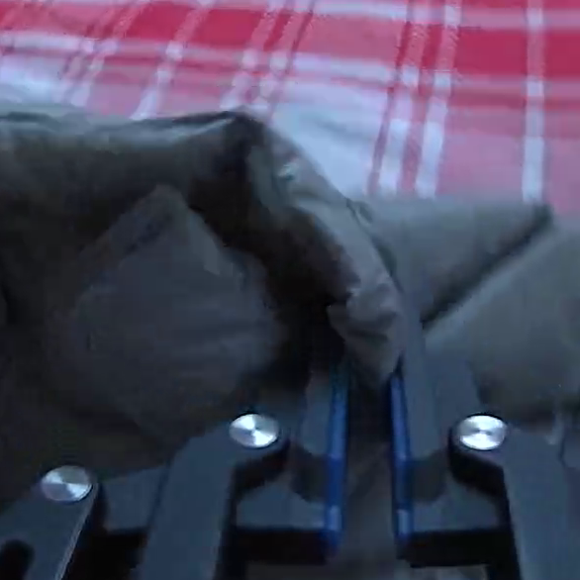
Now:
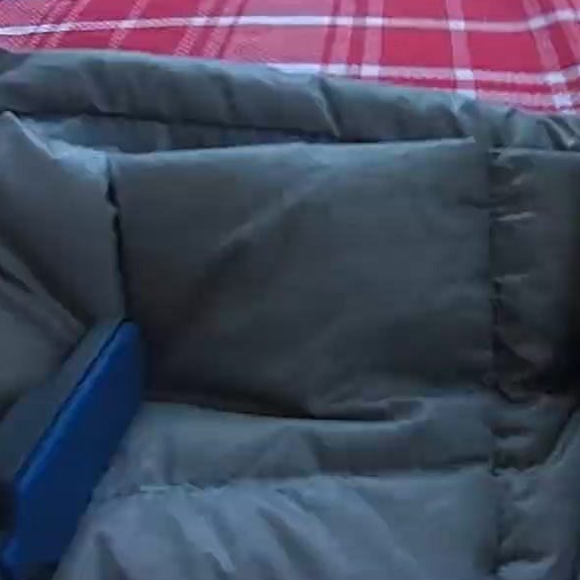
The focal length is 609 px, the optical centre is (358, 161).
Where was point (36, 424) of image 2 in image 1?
on the gripper
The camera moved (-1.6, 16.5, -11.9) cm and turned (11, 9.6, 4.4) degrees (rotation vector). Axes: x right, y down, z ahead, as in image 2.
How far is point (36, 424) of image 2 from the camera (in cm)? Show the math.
In image 1: it moves with the camera, so can't triangulate
Depth by eye ≈ 7.4 cm
